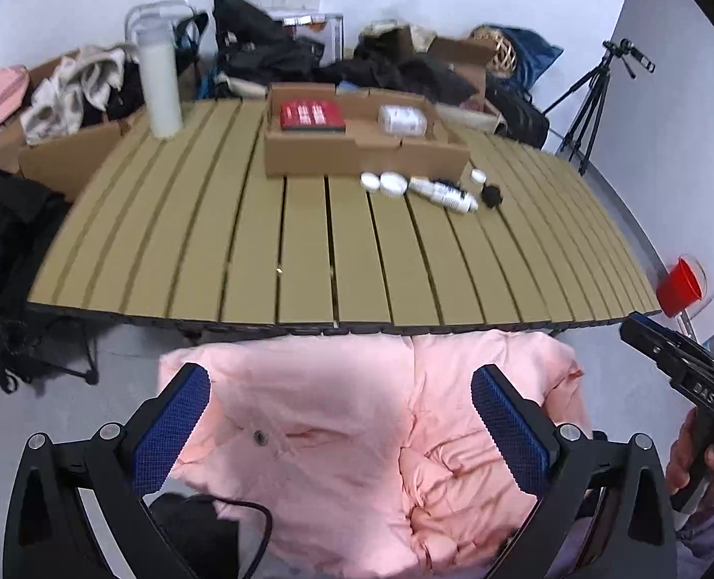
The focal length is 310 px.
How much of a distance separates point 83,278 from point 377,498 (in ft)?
1.282

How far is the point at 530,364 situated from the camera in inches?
11.69

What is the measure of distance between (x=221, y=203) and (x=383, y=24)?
83.3cm

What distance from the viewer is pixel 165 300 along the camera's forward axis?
0.281m

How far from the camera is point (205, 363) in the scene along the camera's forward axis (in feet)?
0.829

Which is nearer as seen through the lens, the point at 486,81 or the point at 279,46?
the point at 279,46

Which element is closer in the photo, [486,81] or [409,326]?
[409,326]

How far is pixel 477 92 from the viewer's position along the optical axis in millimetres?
592

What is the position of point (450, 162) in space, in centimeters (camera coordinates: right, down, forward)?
(14.7, -19.4, 43.6)

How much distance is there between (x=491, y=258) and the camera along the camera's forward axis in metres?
0.404

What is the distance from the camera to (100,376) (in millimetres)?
599

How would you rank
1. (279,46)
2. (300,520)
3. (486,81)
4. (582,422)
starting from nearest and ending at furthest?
(300,520) → (582,422) → (279,46) → (486,81)

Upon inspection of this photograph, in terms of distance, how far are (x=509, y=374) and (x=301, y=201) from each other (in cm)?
32.5

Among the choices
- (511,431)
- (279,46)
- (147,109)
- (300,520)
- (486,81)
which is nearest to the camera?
(511,431)

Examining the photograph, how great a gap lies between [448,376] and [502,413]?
0.718 feet

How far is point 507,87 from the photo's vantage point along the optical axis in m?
0.859

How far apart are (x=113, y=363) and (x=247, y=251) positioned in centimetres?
65.3

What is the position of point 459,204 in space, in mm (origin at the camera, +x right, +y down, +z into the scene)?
(150, -122, 425)

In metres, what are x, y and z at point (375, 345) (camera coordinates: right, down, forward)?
(0.018, 0.054, 0.296)

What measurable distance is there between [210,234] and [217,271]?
58mm

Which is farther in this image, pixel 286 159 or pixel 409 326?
pixel 286 159

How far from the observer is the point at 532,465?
63 millimetres

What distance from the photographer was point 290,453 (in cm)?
19.9
